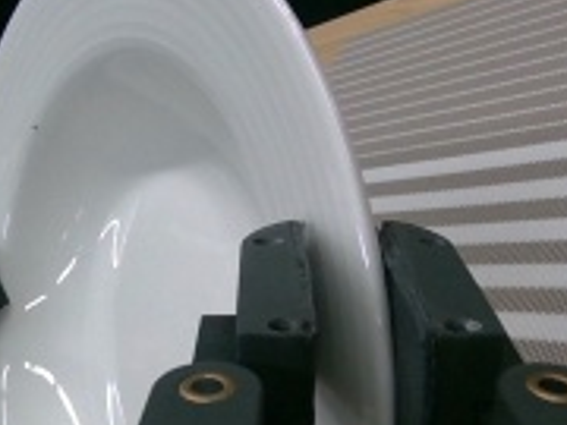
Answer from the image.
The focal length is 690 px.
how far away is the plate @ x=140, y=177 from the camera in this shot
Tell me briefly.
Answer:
Seen from the camera, the plate @ x=140, y=177 lies at a depth of 206 millimetres.
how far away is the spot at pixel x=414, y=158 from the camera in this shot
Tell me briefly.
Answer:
Seen from the camera, the spot at pixel x=414, y=158 lies at a depth of 369 millimetres.
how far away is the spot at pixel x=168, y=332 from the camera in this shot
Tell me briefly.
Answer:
Seen from the camera, the spot at pixel x=168, y=332 lies at a depth of 187 millimetres.
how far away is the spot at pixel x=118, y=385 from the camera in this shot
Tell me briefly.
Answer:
Seen from the camera, the spot at pixel x=118, y=385 lies at a depth of 204 millimetres.
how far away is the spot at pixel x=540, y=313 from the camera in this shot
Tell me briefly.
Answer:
Seen from the camera, the spot at pixel x=540, y=313 lies at a depth of 251 millimetres.
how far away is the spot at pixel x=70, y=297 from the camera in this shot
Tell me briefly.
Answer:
Seen from the camera, the spot at pixel x=70, y=297 lies at a depth of 223 millimetres.
